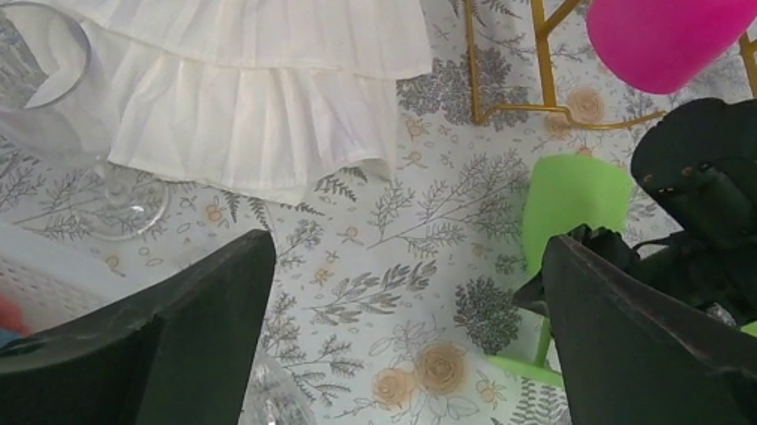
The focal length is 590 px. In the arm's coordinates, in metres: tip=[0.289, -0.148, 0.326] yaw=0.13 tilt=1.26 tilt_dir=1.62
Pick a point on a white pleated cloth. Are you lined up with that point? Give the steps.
White pleated cloth: at (248, 8)
Going straight down, the gripper lands at: (297, 348)
Gap right in the image ≈ -0.062 m
Gap up in the image ≈ 0.252 m
Image right, in the arm's axes = (cos(yaw), sin(yaw)) = (cos(0.13), sin(0.13)) = (0.992, 0.130)
Image up, in the arm's axes = (-sin(yaw), cos(yaw)) = (-0.130, 0.992)
Move = gap right · image right + gap up · image up = -0.062 · (0.992, 0.130) + 0.252 · (-0.130, 0.992) = (-0.094, 0.242) m
Goal = tip + move = (0.289, -0.148) + (-0.094, 0.242) = (0.195, 0.094) m
Distance to move = √((-0.094)² + 0.242²) = 0.260 m
Lined up (within 0.02 m)? 0.260 ≥ 0.02, so no
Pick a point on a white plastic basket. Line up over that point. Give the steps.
White plastic basket: at (57, 283)
Going straight down, the gripper lands at: (297, 348)
Gap right in the image ≈ -0.142 m
Gap up in the image ≈ 0.024 m
Image right, in the arm's axes = (cos(yaw), sin(yaw)) = (cos(0.13), sin(0.13)) = (0.992, 0.130)
Image up, in the arm's axes = (-sin(yaw), cos(yaw)) = (-0.130, 0.992)
Move = gap right · image right + gap up · image up = -0.142 · (0.992, 0.130) + 0.024 · (-0.130, 0.992) = (-0.144, 0.005) m
Goal = tip + move = (0.289, -0.148) + (-0.144, 0.005) = (0.145, -0.143) m
Distance to move = √((-0.144)² + 0.005²) = 0.144 m
Lined up already (within 0.02 m)? 0.144 ≥ 0.02, so no
